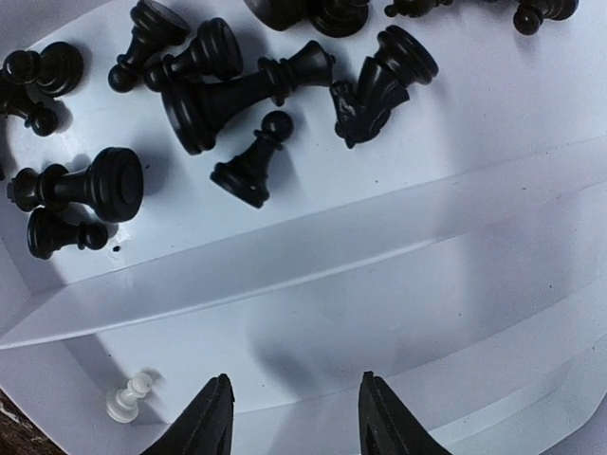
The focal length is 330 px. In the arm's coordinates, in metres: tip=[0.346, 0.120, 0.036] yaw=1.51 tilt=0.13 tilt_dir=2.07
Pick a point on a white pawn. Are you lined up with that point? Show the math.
White pawn: pixel (120, 403)
Going straight down, the gripper lands at: (290, 353)
Gap right in the picture ~ -0.075 m
Gap up in the picture ~ -0.030 m
Picture right, in the arm's axes = (cos(yaw), sin(yaw)) = (cos(1.51), sin(1.51)) = (0.061, 0.998)
Picture up, in the arm's axes = (-sin(yaw), cos(yaw)) = (-0.998, 0.061)
Move = gap right * picture right + gap up * picture up = -0.075 * (0.061, 0.998) + (-0.030) * (-0.998, 0.061) = (0.025, -0.077) m
Target = tip + move = (0.346, 0.120) + (0.025, -0.077) = (0.371, 0.043) m
Distance to move = sqrt(0.025**2 + (-0.077)**2) = 0.081 m
Lined up (within 0.02 m)? 0.081 >= 0.02, so no
